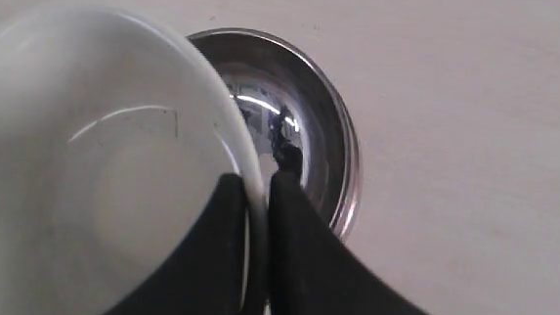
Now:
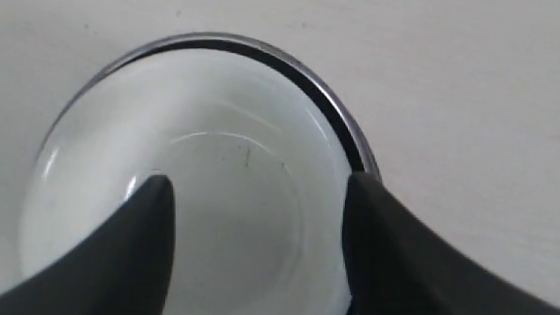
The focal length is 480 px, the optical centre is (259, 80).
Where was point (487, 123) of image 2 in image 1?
[452, 103]
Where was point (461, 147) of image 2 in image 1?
[432, 121]
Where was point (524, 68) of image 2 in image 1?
[482, 60]
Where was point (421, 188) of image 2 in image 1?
[400, 154]
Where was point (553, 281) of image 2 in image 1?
[500, 223]
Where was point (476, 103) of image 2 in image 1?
[444, 87]
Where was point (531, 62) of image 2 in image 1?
[488, 54]
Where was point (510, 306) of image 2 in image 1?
on the gripper
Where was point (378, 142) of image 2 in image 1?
[368, 119]
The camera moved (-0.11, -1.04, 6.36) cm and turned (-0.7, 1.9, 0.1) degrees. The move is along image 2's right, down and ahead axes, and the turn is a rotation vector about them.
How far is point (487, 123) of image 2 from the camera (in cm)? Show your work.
In image 1: (452, 103)
Lens distortion: small
Without the rotation = (452, 103) rotated by (0.7, -1.9, -0.1) degrees = (434, 97)
Disparity in x = 434 − 487 = -53 px
Pixels from centre = 434 − 259 = 175 px
Depth = (focal length × move right − pixels from centre × move ahead) ÷ disparity = (480 × (-0.11) − 175 × 6.36) ÷ (-53) = (-52.8 − 1113) ÷ (-53) = -1165.8 ÷ (-53) = 22.0 cm
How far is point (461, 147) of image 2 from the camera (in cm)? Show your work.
In image 1: (432, 121)
Lens distortion: small
Without the rotation = (432, 121) rotated by (0.7, -1.9, -0.1) degrees = (414, 114)
Disparity in x = 414 − 461 = -47 px
Pixels from centre = 414 − 259 = 155 px
Depth = (focal length × move right − pixels from centre × move ahead) ÷ disparity = (480 × (-0.11) − 155 × 6.36) ÷ (-47) = (-52.8 − 985.8) ÷ (-47) = -1038.6 ÷ (-47) = 22.1 cm
